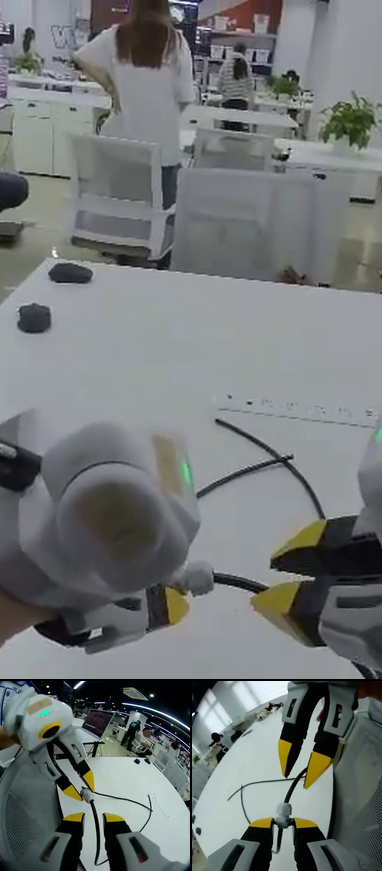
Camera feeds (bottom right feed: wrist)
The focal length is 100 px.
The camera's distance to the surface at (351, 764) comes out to 229mm.
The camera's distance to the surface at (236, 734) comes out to 1302mm.
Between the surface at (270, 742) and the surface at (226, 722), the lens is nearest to the surface at (270, 742).
